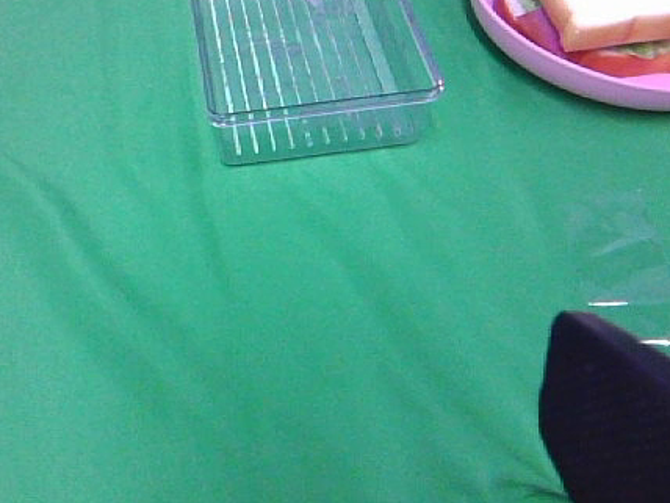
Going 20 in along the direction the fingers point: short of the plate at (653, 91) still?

No.

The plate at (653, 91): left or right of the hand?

right

